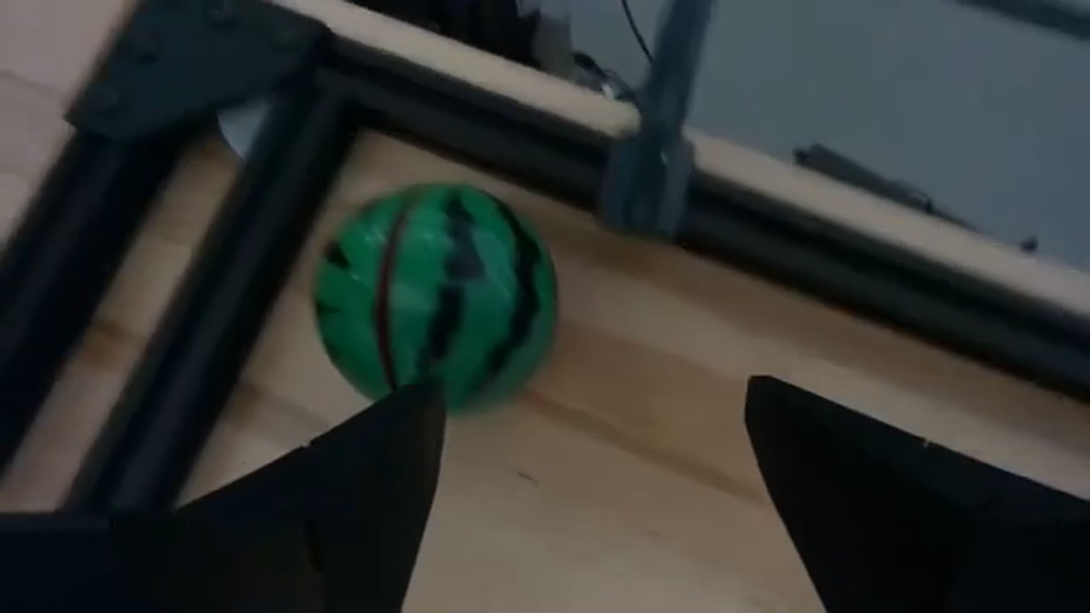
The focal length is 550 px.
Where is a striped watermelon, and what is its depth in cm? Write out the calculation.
Location: (436, 293)
Endpoints: (314, 299), (556, 299)
Size in the image = 556 - 314 = 242 px
Real size ~ 5.9 cm
Distance = focal length * real size / size in the image = 550 * 5.9 / 242 = 13.4 cm
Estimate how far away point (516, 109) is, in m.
0.175
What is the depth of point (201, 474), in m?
0.177
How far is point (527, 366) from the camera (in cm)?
14.2
